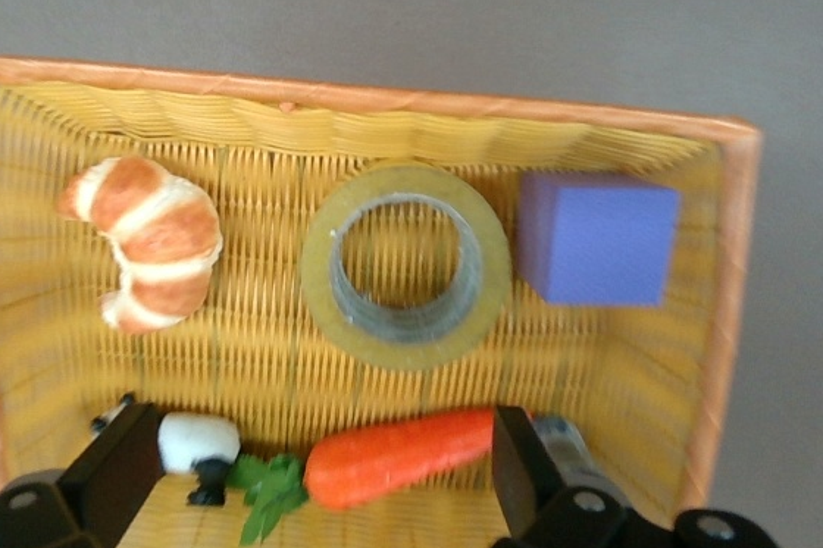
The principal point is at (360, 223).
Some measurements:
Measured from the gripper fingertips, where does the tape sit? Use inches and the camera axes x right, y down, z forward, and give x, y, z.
(1.8, 0.0, 6.0)
